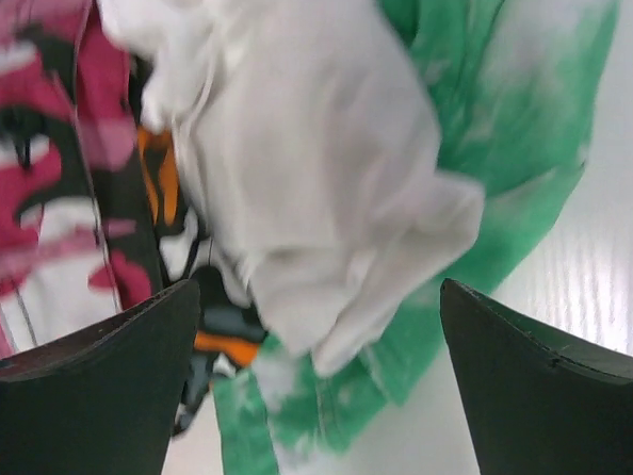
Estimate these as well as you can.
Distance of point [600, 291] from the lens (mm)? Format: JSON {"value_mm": 196}
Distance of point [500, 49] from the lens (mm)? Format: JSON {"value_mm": 186}
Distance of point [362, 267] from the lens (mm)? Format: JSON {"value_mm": 194}
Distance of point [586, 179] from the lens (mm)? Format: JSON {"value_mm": 197}
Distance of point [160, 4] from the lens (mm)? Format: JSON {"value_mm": 171}
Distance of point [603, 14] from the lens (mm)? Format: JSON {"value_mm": 181}
